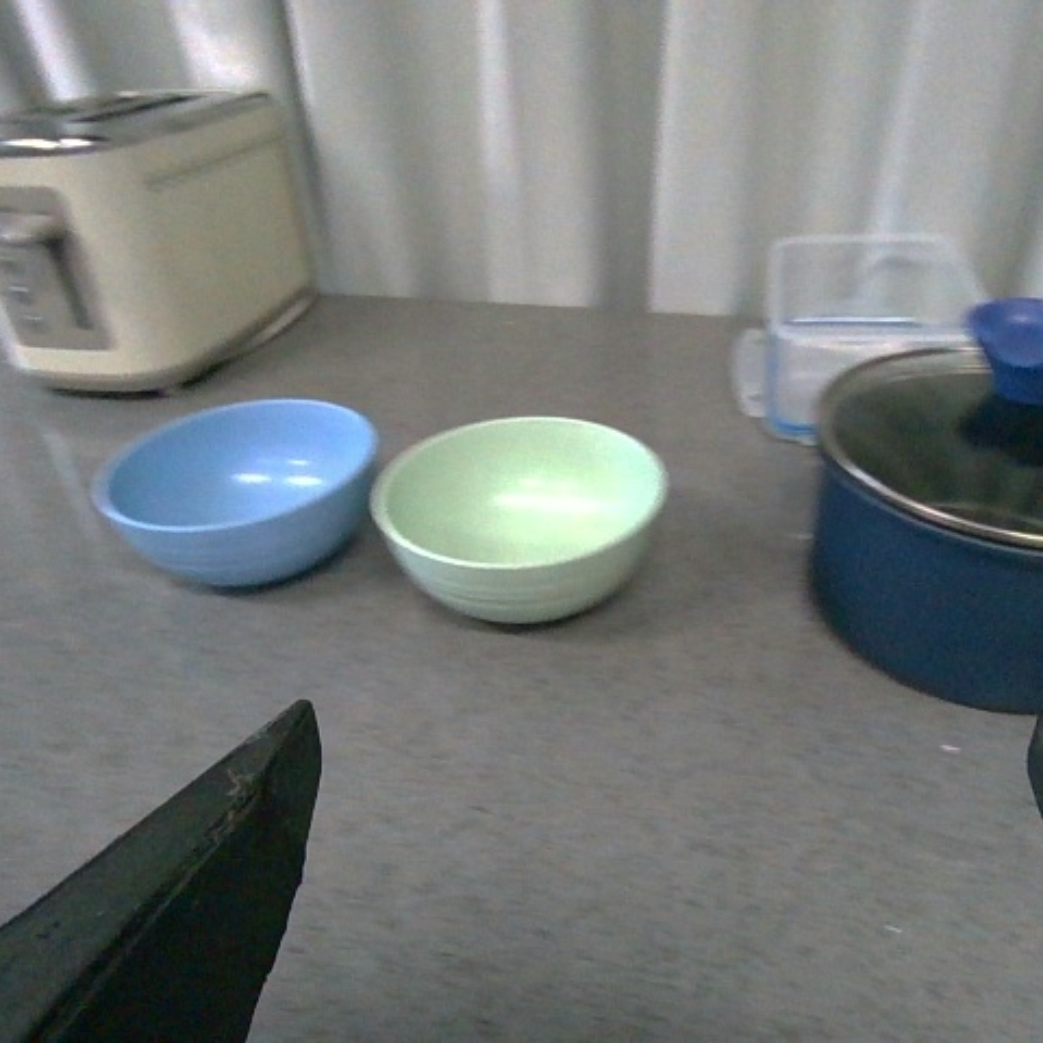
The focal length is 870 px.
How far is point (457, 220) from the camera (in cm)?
75.8
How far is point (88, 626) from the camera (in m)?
0.410
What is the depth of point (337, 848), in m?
0.303
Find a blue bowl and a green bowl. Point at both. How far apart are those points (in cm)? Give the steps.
Blue bowl: pixel (240, 494), depth: about 48.3 cm
Green bowl: pixel (513, 520), depth: about 45.4 cm
Gap across the image: about 15.6 cm
Depth gap = 48.3 - 45.4 = 2.9 cm
Total distance = sqrt(gap across the image^2 + depth gap^2) = sqrt(15.6^2 + 2.9^2) = 15.9 cm
